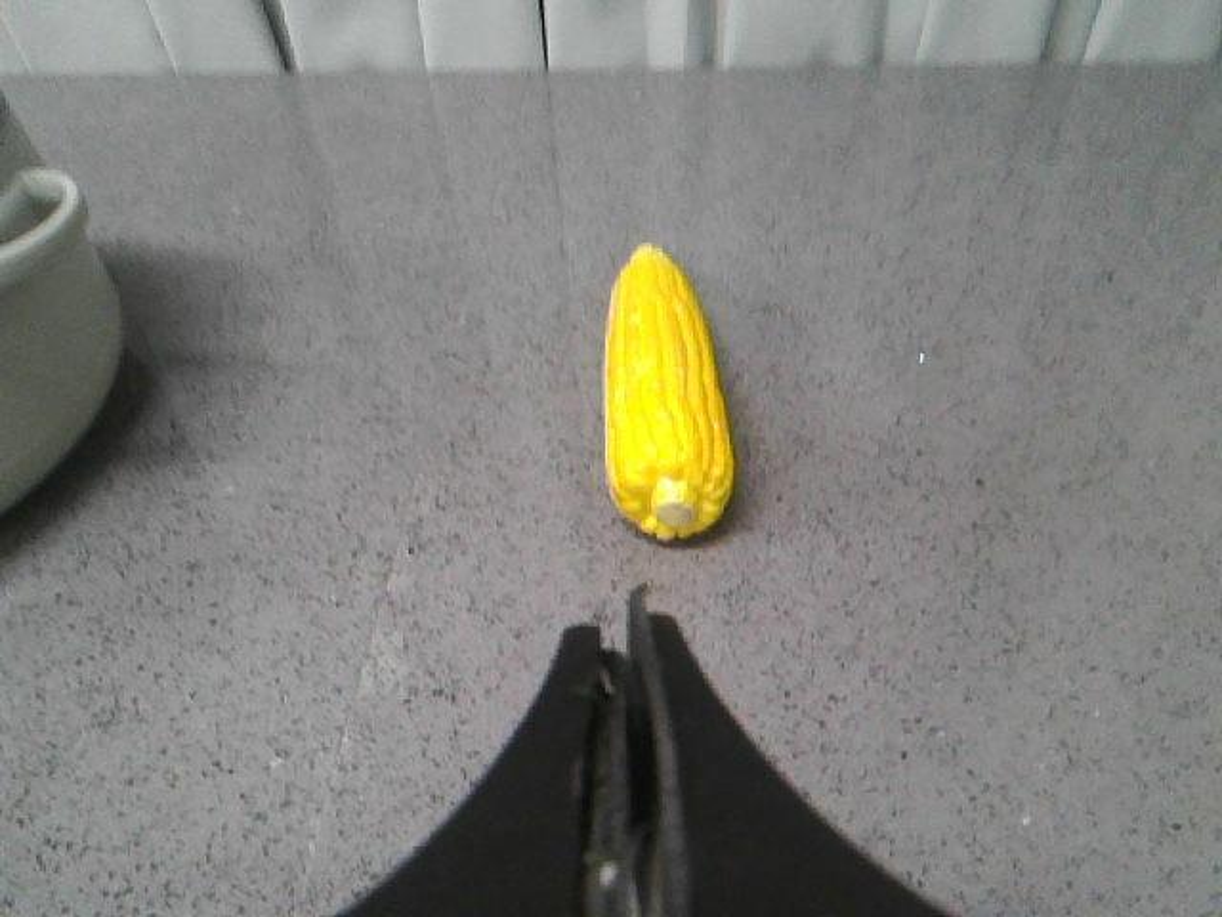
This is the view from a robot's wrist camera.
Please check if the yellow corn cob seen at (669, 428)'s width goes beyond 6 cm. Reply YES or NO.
NO
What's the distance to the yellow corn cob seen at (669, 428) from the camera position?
358 mm
